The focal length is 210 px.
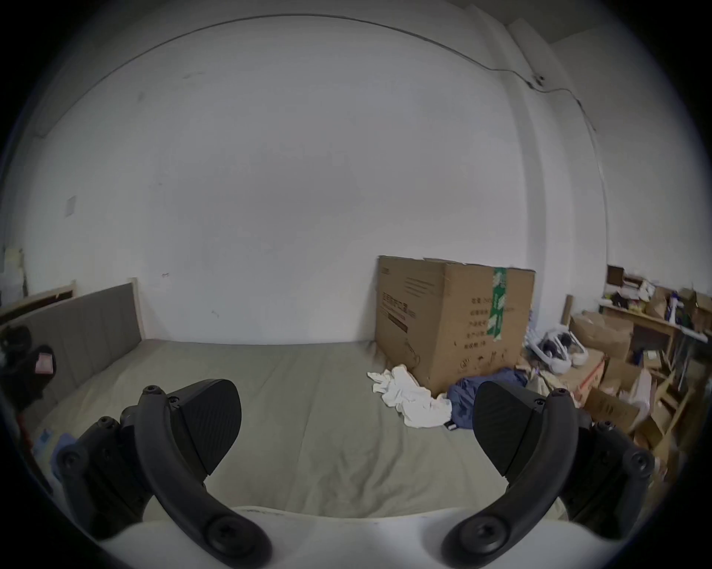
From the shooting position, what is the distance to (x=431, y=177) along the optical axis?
118.2 centimetres

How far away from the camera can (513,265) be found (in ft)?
4.918

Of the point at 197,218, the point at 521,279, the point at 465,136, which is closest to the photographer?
the point at 521,279

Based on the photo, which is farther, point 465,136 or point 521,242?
point 521,242

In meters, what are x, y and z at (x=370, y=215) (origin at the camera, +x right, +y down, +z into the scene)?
(0.080, -0.392, 1.133)

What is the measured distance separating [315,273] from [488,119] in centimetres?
197.0

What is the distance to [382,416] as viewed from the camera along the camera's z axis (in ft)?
1.932

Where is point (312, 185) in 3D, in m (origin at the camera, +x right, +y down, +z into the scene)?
(-0.233, -0.534, 1.036)

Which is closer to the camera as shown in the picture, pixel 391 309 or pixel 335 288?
pixel 391 309

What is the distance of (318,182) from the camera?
1.040 metres

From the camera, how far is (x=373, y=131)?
105.3cm

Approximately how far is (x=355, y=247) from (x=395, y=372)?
26.84 inches

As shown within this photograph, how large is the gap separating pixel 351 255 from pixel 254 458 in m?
1.006

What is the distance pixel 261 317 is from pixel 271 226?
49.7 centimetres

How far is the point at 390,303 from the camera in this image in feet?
3.359

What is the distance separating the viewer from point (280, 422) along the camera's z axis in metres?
0.527

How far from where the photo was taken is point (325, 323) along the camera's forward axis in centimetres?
117.1

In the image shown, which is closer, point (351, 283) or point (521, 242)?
point (351, 283)

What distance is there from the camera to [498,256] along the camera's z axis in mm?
1434

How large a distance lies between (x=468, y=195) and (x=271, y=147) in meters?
1.303

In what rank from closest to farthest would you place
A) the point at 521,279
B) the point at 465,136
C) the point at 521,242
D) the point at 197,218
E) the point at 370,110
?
the point at 521,279 < the point at 197,218 < the point at 370,110 < the point at 465,136 < the point at 521,242

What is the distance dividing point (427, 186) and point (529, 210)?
1.211 m

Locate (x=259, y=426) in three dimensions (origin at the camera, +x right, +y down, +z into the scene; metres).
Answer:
(-0.284, 0.420, 0.492)
